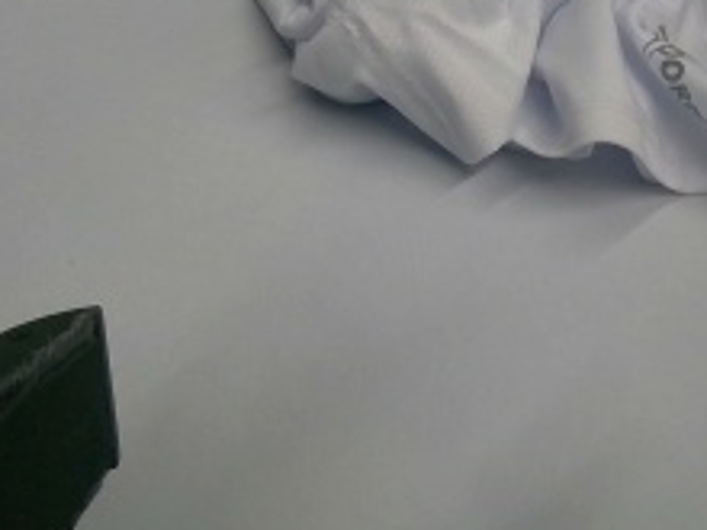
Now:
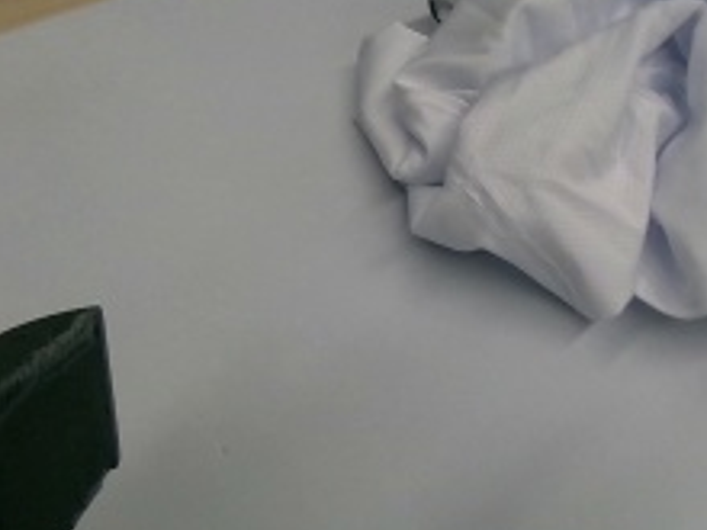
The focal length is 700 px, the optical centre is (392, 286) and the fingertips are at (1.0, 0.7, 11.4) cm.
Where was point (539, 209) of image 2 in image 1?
[415, 40]
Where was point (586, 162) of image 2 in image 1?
[468, 6]
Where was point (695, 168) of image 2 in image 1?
[576, 20]
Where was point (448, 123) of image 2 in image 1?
out of view
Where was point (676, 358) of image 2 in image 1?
[554, 206]
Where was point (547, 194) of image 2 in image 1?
[424, 26]
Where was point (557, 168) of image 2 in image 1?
[436, 4]
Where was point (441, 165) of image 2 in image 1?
[324, 9]
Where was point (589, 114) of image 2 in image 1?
out of view
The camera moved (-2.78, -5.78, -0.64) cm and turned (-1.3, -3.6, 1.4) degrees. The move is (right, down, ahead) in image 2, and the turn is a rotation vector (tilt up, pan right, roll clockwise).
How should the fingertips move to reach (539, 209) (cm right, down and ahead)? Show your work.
In image 1: (415, 40)
Lens distortion: small
Without the rotation = (415, 40) rotated by (1.3, 3.6, -1.4) degrees = (453, 20)
Disparity in y = 20 - 209 = -189 px
Pixels from centre = 20 - 286 = -266 px
Depth = (focal length * move down - pixels from centre * move ahead) / disparity = (700 * (-5.78) - (-266) * (-0.64)) / (-189) = (-4046 - 170.24) / (-189) = -4216.24 / (-189) = 22.3 cm
Right of the camera = (x - centre x) * depth / focal length = (539 - 392) * 22.3 / 700 = 4.7 cm
Down from the camera = (y - centre y) * depth / focal length = (209 - 286) * 22.3 / 700 = -2.5 cm
Offset = (right, down, depth) - fingertips = (4.7, -2.5, 22.3) - (1.0, 0.7, 11.4) = (3.7, -3.2, 10.9) cm
Would closing now pinch that exact spot? no
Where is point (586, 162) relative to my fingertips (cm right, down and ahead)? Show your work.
In image 1: (468, 6)
Lens distortion: small
Without the rotation = (468, 6) rotated by (1.3, 3.6, -1.4) degrees = (507, -17)
Disparity in y = -17 - 162 = -179 px
Pixels from centre = -17 - 286 = -303 px
Depth = (focal length * move down - pixels from centre * move ahead) / disparity = (700 * (-5.78) - (-303) * (-0.64)) / (-179) = (-4046 - 193.92) / (-179) = -4239.92 / (-179) = 23.7 cm
Right of the camera = (x - centre x) * depth / focal length = (586 - 392) * 23.7 / 700 = 6.6 cm
Down from the camera = (y - centre y) * depth / focal length = (162 - 286) * 23.7 / 700 = -4.2 cm
Offset = (right, down, depth) - fingertips = (6.6, -4.2, 23.7) - (1.0, 0.7, 11.4) = (5.6, -4.9, 12.3) cm
Would closing now pinch that exact spot? no
